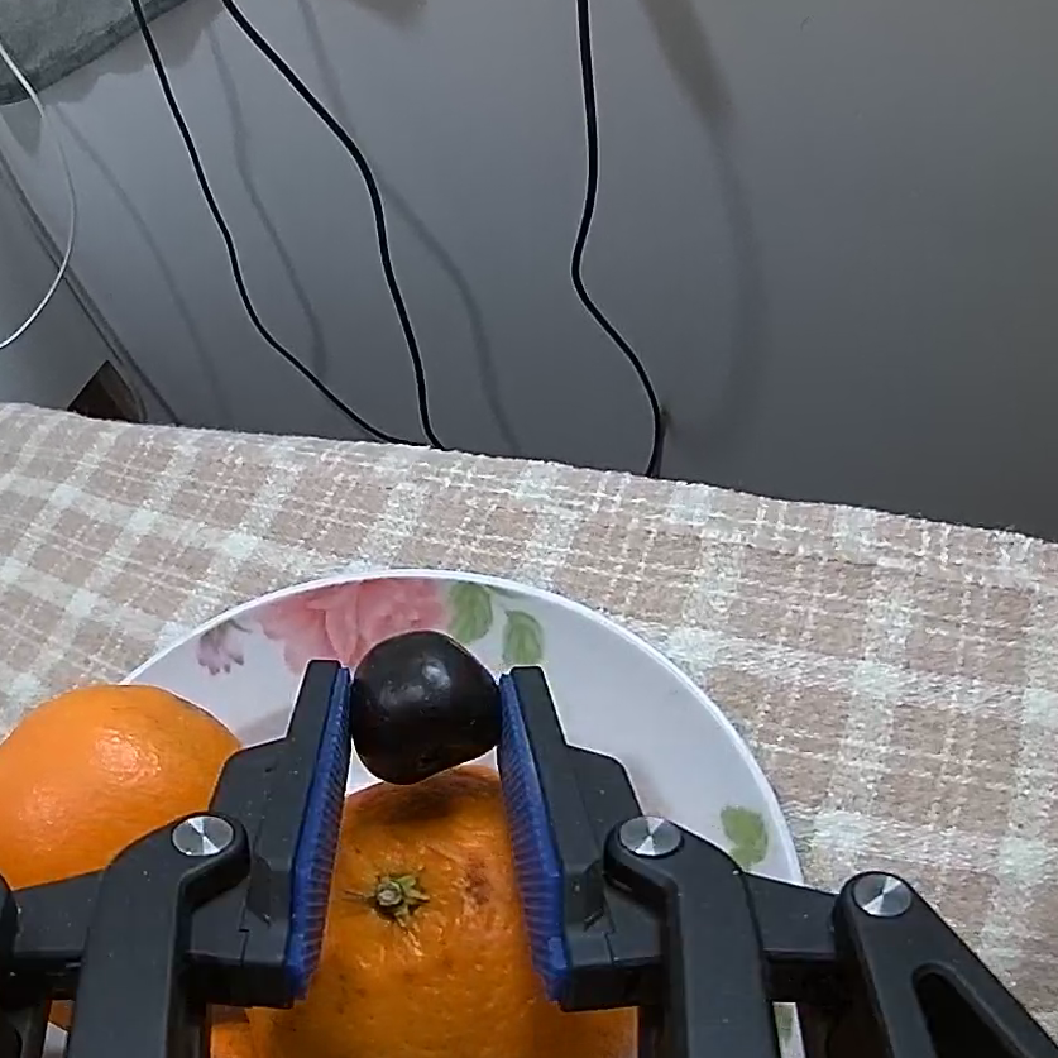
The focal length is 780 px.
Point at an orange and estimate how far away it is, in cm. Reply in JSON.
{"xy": [426, 1042], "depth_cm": 8.9}
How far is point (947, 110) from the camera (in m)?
0.23
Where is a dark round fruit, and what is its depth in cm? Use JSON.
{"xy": [426, 705], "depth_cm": 11.2}
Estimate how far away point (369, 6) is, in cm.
30.7
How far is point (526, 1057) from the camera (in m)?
0.09
